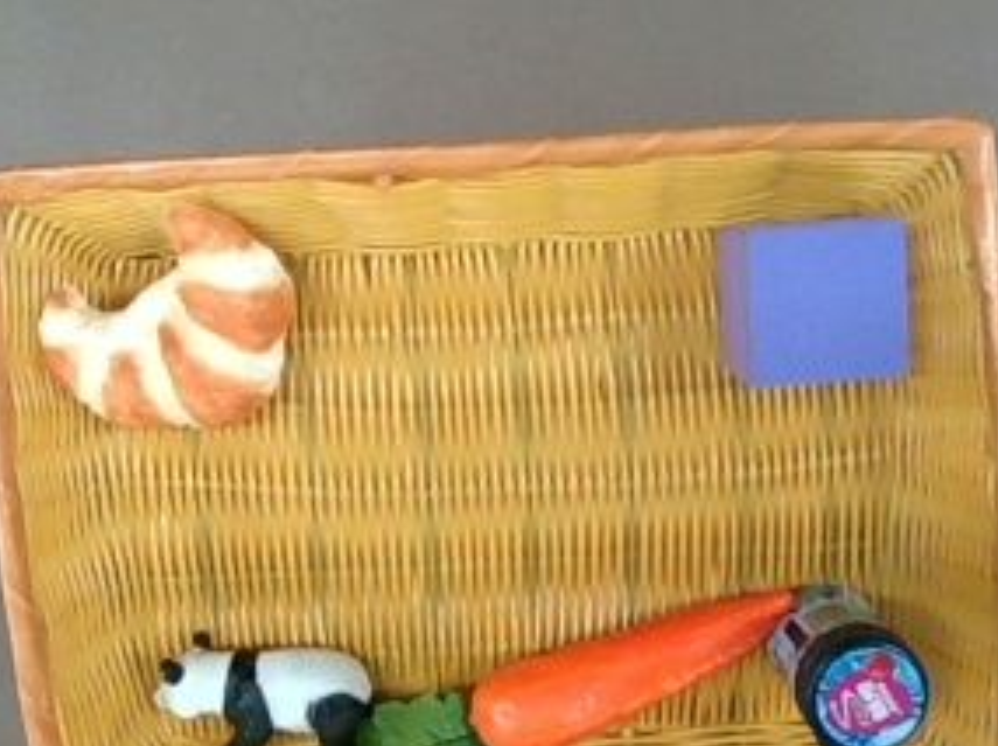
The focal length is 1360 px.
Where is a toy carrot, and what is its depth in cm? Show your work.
Position in the image: (614, 670)
Endpoints: (568, 651), (595, 730)
Size in the image = √((595 - 568)² + (730 - 651)²) = 83 px
Actual size ≈ 3.4 cm
Depth = focal length · actual size / size in the image = 1360 · 3.4 / 83 = 55.7 cm
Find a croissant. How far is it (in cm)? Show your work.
Position in the image: (180, 320)
Endpoints: (87, 405), (281, 261)
Size in the image = √((281 - 87)² + (405 - 261)²) = 242 px
Actual size ≈ 9.7 cm
Depth = focal length · actual size / size in the image = 1360 · 9.7 / 242 = 54.5 cm
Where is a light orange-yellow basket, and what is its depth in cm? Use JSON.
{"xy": [971, 180], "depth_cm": 51.9}
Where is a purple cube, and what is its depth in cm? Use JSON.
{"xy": [814, 299], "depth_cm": 51.7}
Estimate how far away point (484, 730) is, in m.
0.564
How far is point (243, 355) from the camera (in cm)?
53.4
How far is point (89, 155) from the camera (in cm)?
57.5
